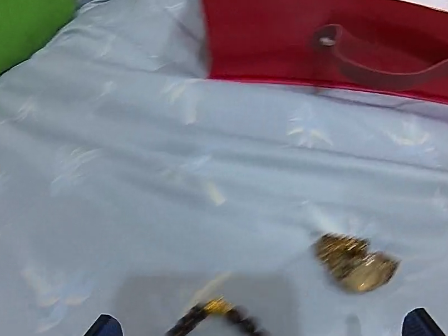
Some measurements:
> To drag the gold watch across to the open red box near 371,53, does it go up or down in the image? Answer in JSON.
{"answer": "up"}
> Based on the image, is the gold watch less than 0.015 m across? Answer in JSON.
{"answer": false}
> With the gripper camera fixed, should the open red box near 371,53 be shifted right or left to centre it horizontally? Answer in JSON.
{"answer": "left"}
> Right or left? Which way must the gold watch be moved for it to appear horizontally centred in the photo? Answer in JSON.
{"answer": "left"}
